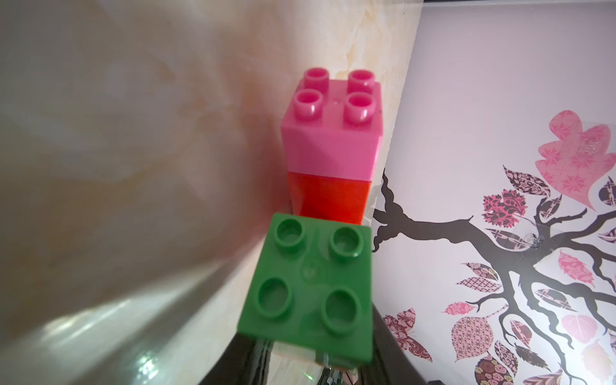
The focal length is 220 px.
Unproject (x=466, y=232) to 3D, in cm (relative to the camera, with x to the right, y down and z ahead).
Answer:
(39.9, 11.5, 54.9)

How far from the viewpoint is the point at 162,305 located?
72 millimetres

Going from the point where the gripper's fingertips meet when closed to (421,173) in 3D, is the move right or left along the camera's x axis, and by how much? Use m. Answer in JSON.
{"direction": "right", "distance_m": 0.291}

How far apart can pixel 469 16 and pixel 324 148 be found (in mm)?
605

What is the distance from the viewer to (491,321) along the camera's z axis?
567 millimetres

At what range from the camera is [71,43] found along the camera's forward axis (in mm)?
39

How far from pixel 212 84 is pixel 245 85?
0.014 metres

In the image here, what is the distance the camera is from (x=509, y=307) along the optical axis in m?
0.538

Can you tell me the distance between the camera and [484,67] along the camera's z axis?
463mm

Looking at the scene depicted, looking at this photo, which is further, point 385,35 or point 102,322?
point 385,35

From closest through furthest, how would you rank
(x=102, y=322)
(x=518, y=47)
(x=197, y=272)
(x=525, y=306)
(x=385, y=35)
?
(x=102, y=322), (x=197, y=272), (x=385, y=35), (x=518, y=47), (x=525, y=306)

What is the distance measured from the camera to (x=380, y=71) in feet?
0.846

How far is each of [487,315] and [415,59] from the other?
644 mm

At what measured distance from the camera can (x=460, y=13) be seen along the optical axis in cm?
46.2

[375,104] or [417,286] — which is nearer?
[375,104]

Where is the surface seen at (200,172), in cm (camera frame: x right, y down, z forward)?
(-3.6, -0.4, 7.0)

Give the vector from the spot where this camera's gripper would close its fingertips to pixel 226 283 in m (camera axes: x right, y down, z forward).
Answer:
(-0.039, -0.008, 0.004)

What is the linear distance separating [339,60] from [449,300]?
70.7 centimetres

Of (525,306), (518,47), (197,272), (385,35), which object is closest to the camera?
(197,272)

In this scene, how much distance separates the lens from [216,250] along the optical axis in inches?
3.46

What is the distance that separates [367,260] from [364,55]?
0.180 metres

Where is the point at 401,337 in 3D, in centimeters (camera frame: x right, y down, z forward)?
(29.6, 46.7, 70.2)

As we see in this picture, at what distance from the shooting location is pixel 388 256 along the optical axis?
0.661m

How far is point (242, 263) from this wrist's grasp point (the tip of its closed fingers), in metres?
0.038

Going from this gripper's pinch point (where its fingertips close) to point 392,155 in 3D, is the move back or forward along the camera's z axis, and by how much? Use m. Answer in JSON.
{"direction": "forward", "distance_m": 0.494}

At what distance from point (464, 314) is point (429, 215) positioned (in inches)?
11.02
